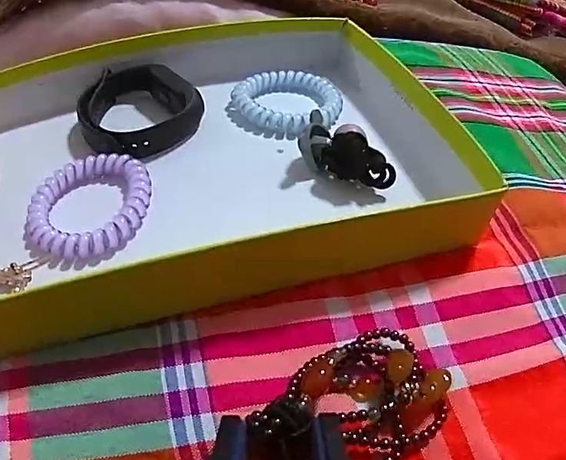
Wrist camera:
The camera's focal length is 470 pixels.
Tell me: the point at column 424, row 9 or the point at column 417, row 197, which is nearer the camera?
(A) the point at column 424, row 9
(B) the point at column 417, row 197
(B) the point at column 417, row 197
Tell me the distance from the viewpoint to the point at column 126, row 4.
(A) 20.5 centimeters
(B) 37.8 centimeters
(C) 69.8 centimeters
(B) 37.8 centimeters
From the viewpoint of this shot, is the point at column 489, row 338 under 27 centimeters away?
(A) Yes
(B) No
(A) Yes
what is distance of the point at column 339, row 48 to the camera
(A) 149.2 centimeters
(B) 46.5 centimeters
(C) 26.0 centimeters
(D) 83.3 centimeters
(C) 26.0 centimeters
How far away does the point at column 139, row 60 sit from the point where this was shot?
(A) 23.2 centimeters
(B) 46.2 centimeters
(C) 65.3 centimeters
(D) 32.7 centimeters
(A) 23.2 centimeters
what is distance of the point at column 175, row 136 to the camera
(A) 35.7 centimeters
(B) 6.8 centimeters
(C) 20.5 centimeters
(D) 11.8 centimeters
(C) 20.5 centimeters
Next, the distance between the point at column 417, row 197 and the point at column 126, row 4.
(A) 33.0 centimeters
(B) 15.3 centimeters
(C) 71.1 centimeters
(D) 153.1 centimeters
(A) 33.0 centimeters
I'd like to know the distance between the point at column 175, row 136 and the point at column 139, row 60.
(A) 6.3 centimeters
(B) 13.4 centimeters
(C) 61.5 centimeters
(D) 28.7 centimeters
(A) 6.3 centimeters
